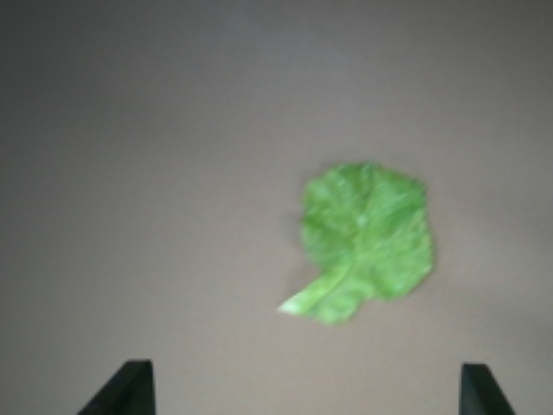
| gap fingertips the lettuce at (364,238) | 302 mm |
